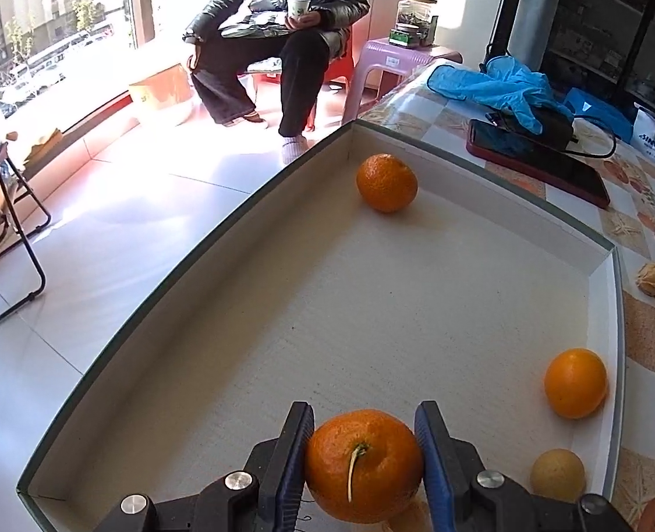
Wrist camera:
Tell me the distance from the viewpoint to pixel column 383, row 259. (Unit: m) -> 0.199 m
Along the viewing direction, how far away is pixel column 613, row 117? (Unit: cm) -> 100.3 cm
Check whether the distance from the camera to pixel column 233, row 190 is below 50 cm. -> no
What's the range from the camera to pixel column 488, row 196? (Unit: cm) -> 22.4 cm
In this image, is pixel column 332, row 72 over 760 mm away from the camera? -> yes
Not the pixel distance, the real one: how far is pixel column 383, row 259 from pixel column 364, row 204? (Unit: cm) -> 4.8 cm
